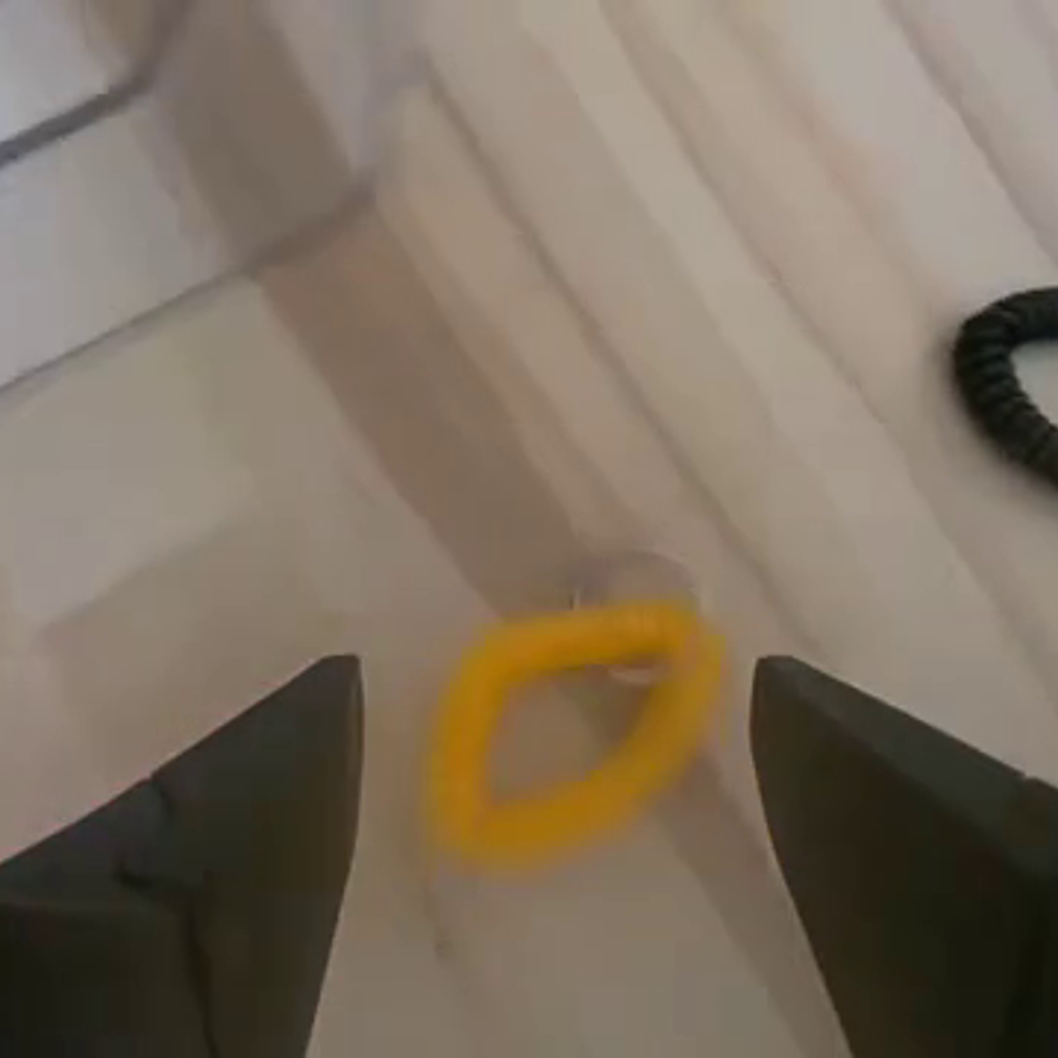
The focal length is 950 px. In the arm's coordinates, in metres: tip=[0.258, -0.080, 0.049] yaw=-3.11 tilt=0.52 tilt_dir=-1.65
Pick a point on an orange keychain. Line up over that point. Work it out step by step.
Orange keychain: at (506, 836)
Spot straight below the gripper: (517, 690)
Gap right in the picture ≈ -0.002 m
Gap up in the picture ≈ -0.024 m
Picture right, in the arm's axes = (cos(yaw), sin(yaw)) = (cos(-3.11), sin(-3.11)) = (-1.000, -0.032)
Picture up, in the arm's axes = (-sin(yaw), cos(yaw)) = (0.032, -1.000)
Move = gap right * picture right + gap up * picture up = -0.002 * (-1.000, -0.032) + (-0.024) * (0.032, -1.000) = (0.001, 0.024) m
Goal = tip + move = (0.258, -0.080) + (0.001, 0.024) = (0.259, -0.056) m
Distance to move = sqrt(0.001^2 + 0.024^2) = 0.024 m
Lined up before moving (within 0.02 m)? 0.024 >= 0.02, so no
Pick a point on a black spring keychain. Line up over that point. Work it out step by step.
Black spring keychain: at (1056, 312)
Spot straight below the gripper: (517, 690)
Gap right in the picture ≈ 0.103 m
Gap up in the picture ≈ 0.071 m
Picture right, in the arm's axes = (cos(yaw), sin(yaw)) = (cos(-3.11), sin(-3.11)) = (-1.000, -0.032)
Picture up, in the arm's axes = (-sin(yaw), cos(yaw)) = (0.032, -1.000)
Move = gap right * picture right + gap up * picture up = 0.103 * (-1.000, -0.032) + 0.071 * (0.032, -1.000) = (-0.101, -0.074) m
Goal = tip + move = (0.258, -0.080) + (-0.101, -0.074) = (0.157, -0.154) m
Distance to move = sqrt((-0.101)^2 + (-0.074)^2) = 0.125 m
Lined up before moving (within 0.02 m)? 0.125 >= 0.02, so no
